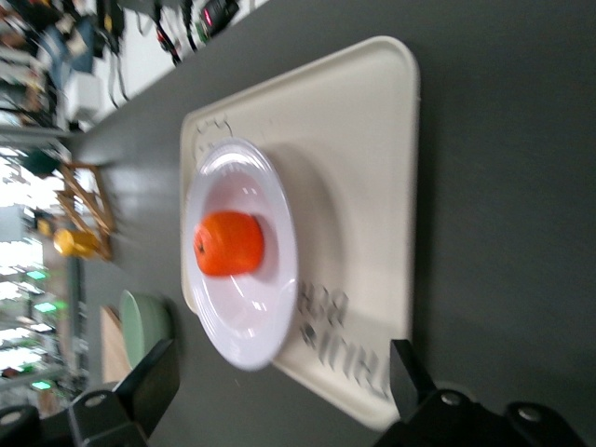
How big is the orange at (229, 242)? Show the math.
Actual span ≈ 6.7 cm
Edges: (193, 246), (263, 239)
Span in pixels = √((263 − 193)² + (246 − 239)²) = 70 px
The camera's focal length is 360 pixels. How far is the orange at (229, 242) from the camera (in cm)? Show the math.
Distance = focal length × actual span ÷ span in pixels = 360 × 6.7 ÷ 70 = 34.5 cm
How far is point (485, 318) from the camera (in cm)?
19.8
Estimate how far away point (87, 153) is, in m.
1.18
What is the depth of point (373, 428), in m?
0.26
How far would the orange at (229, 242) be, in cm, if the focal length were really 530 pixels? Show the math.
Distance = focal length × actual span ÷ span in pixels = 530 × 6.7 ÷ 70 = 50.7 cm
